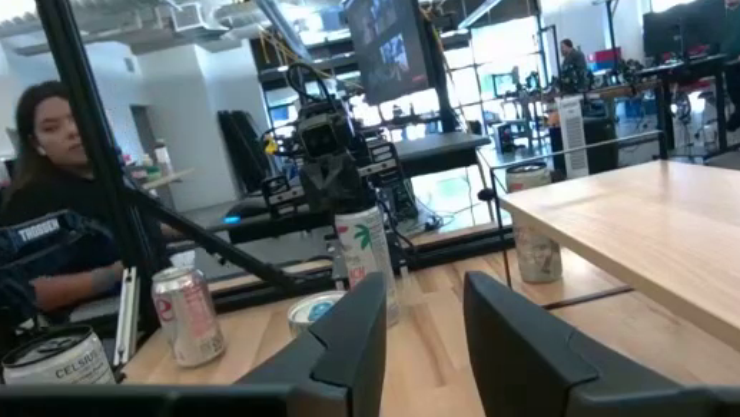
What depth would a depth sensor at the camera report for the point at 213,65 (m)? A rough figure will do.
Answer: 5.0
What depth would a depth sensor at the camera report for the point at 619,82 (m)? A rough figure will do.
Answer: 4.1
What depth would a depth sensor at the camera report for the point at 649,231 (m)? A rough figure will do.
Answer: 0.3
What depth would a depth sensor at the camera report for the point at 568,241 (m)? A rough figure will do.
Answer: 0.3
